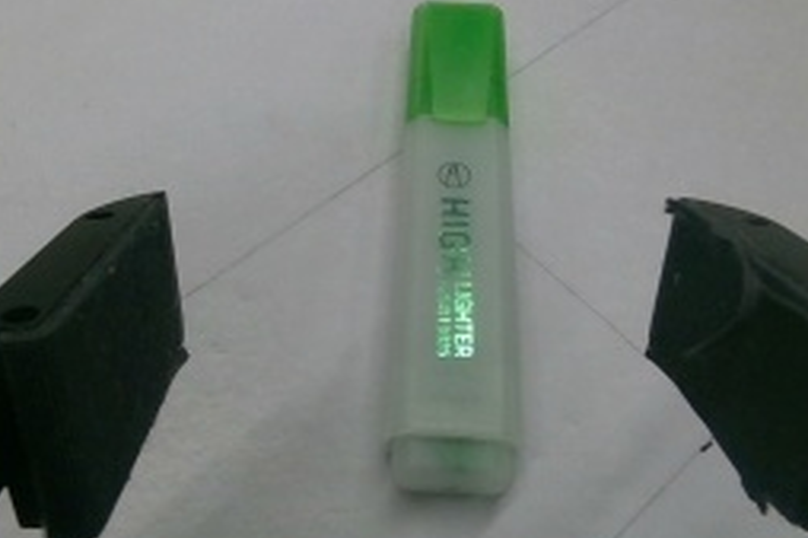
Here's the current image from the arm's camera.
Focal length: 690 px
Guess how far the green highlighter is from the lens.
5.5 in

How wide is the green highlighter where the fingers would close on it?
1.0 in

